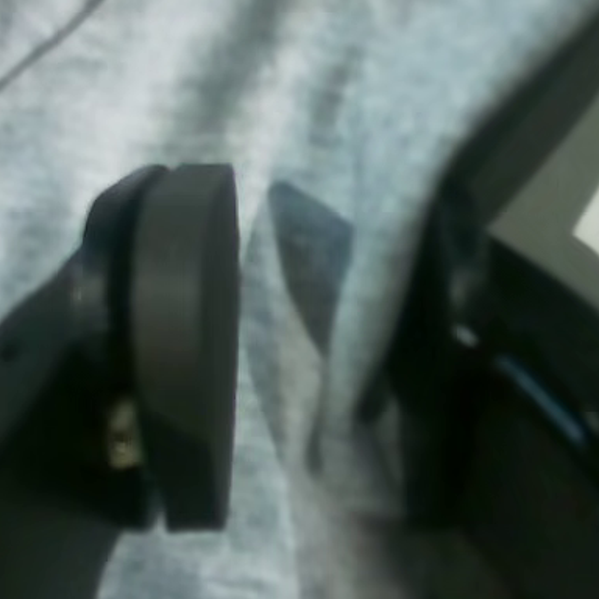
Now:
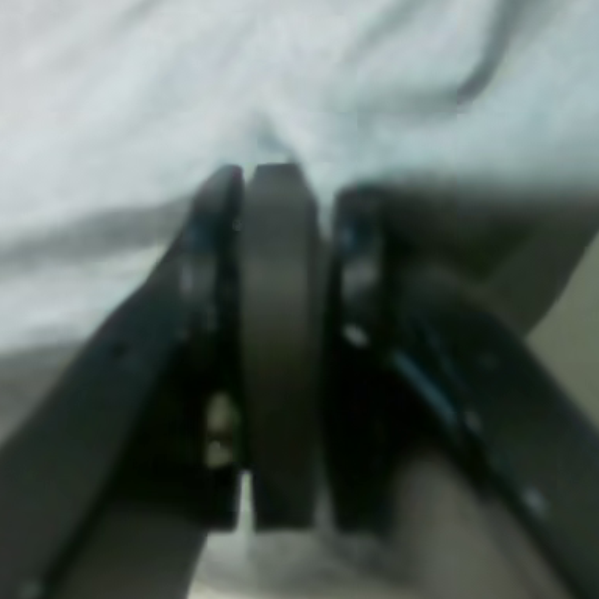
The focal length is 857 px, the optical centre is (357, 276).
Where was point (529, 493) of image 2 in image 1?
on the gripper
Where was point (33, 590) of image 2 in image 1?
on the gripper
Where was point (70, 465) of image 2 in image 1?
on the gripper
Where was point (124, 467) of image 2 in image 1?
on the gripper
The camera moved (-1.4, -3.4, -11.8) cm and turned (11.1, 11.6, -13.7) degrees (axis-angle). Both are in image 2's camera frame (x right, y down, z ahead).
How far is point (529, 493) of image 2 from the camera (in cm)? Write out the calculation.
Match in image 1: it moves with the camera, so can't triangulate
Depth by eye ≈ 6.5 cm
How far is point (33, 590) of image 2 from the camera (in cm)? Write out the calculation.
Match in image 1: it moves with the camera, so can't triangulate
Depth by eye ≈ 5.6 cm
